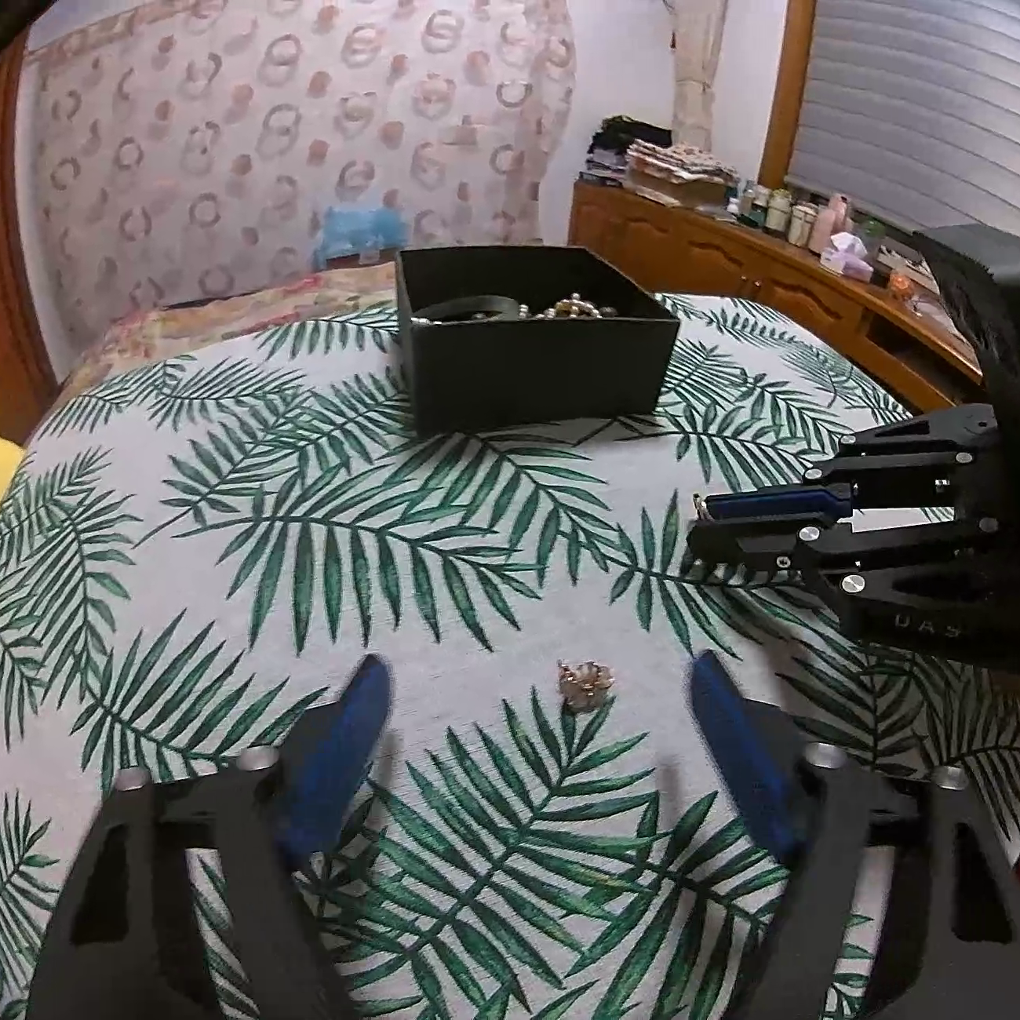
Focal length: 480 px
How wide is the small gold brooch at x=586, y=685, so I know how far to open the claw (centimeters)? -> 1.7 cm
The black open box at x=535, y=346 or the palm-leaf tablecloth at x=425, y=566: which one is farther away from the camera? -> the black open box
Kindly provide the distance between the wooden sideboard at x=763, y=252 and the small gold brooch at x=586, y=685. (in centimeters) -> 151.9 cm
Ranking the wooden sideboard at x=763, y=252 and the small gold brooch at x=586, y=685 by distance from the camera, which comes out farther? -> the wooden sideboard
